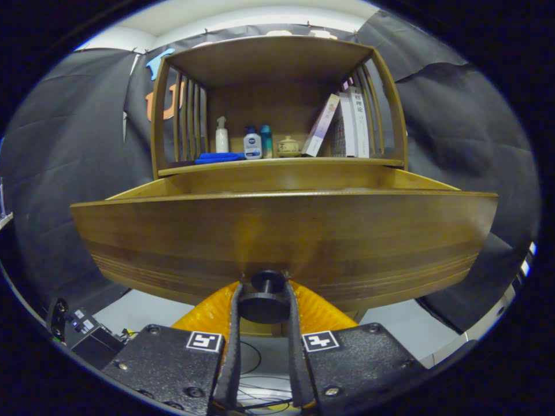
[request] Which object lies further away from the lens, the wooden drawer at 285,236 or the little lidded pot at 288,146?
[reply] The more distant is the little lidded pot.
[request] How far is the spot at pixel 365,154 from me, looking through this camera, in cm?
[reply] The spot at pixel 365,154 sits about 47.3 centimetres away.
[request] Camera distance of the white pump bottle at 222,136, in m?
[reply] I'd say 0.588 metres.
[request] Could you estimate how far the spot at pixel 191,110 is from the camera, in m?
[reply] I'd estimate 0.463 metres.
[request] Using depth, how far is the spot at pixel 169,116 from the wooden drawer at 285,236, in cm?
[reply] Roughly 114.1 centimetres in a straight line.
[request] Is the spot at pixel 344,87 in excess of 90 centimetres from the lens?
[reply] no
